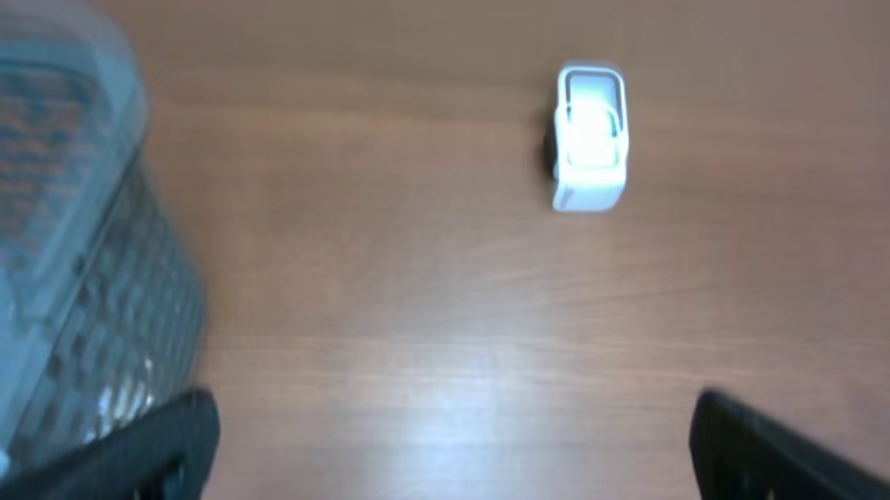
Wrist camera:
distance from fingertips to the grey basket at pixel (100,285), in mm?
261
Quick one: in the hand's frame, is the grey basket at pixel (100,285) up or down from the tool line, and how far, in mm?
60 down
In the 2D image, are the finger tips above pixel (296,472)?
yes
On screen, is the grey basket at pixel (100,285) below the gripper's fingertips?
no
